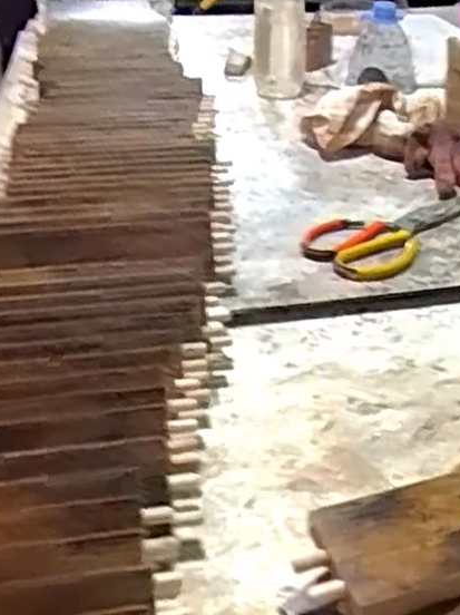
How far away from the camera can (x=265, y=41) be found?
4.170ft

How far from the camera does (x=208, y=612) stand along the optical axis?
46.2 cm

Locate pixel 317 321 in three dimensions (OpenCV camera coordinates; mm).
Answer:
(75, 12, 712)

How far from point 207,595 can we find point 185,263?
11.45 inches

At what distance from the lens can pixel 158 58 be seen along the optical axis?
1.174 meters

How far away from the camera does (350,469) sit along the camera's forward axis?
55.5 centimetres

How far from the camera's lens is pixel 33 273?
0.680m

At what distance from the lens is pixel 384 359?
66.4 centimetres

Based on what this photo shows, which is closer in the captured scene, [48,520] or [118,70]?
[48,520]

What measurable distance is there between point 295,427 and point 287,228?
29.3 centimetres

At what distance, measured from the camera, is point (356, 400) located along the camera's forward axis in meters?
0.615

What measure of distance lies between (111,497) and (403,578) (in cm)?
15.5

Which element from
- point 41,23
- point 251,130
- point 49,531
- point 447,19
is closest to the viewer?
point 49,531

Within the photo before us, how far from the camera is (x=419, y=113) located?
1.054 metres

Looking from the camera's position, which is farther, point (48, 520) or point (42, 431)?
point (42, 431)

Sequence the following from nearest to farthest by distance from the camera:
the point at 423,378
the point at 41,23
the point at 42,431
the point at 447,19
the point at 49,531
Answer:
the point at 49,531 < the point at 42,431 < the point at 423,378 < the point at 41,23 < the point at 447,19

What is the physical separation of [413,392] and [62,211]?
344mm

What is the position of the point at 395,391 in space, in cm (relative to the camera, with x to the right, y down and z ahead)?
(12.3, 6.2, 62.5)

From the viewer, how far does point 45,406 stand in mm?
524

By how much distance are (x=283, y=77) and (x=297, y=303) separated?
666 millimetres

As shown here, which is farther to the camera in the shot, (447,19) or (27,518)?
(447,19)

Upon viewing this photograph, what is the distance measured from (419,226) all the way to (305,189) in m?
0.155

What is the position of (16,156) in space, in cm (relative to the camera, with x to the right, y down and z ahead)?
(-21.9, -15.6, 87.5)
